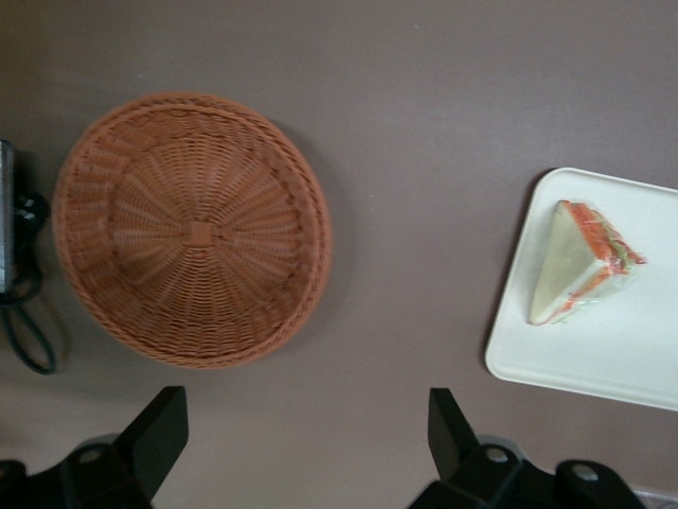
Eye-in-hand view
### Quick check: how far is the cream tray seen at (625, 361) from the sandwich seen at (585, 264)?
They're about 20.5 cm apart.

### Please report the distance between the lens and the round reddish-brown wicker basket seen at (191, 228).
The camera is 46.8 cm from the round reddish-brown wicker basket seen at (191, 228).

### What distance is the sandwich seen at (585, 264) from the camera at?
Somewhere near 40.4 cm.

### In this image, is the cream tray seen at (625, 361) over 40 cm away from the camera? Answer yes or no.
Yes

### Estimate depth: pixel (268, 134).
Pixel (268, 134) sits about 40.1 cm away.

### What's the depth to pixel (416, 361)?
52.1 cm or so.

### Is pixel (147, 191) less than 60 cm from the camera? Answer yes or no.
Yes

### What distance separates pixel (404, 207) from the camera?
About 47.5 cm.

